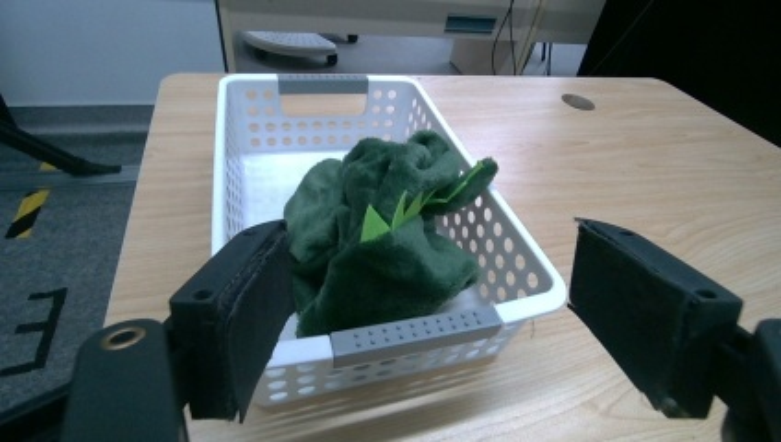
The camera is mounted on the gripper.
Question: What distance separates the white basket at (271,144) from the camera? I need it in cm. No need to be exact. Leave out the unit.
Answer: 37

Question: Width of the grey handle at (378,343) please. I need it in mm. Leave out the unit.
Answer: 15

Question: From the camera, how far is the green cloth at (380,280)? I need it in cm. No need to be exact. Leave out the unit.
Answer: 19

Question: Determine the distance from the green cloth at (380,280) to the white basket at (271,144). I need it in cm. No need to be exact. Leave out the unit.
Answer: 23

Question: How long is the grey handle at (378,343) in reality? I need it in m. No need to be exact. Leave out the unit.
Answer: 0.08

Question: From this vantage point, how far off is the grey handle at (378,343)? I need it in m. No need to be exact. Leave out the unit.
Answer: 0.17

